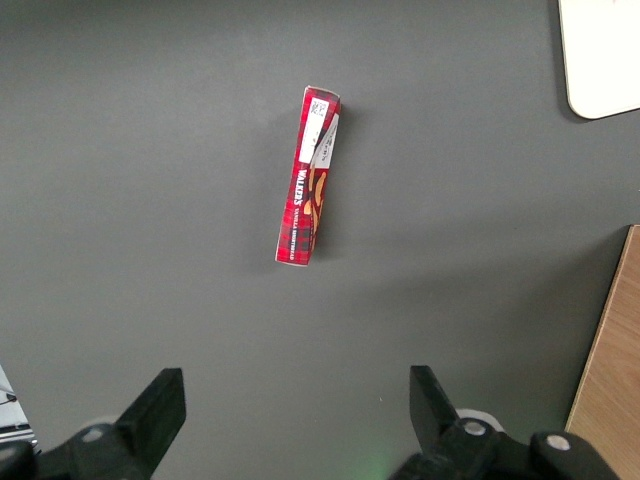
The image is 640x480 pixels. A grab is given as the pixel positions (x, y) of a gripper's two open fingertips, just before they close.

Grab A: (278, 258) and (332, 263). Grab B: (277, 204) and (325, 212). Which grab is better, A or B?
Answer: B

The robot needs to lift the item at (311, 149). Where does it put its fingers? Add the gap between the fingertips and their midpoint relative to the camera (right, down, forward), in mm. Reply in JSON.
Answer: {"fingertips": [[275, 175], [332, 175]], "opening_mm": 73, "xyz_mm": [-24, -88, 493]}

